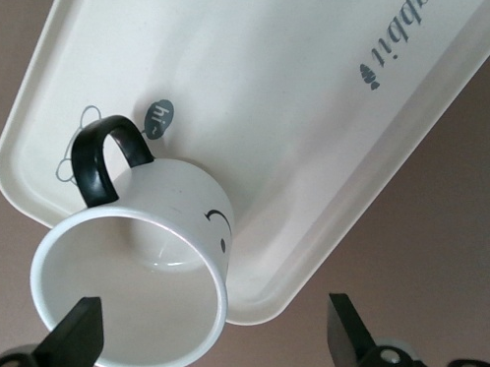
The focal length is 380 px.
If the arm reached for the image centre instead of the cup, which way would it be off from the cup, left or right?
right

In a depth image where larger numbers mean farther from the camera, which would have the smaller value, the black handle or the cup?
the black handle

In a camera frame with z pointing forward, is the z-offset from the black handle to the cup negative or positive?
positive

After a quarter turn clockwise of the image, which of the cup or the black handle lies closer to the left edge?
the cup

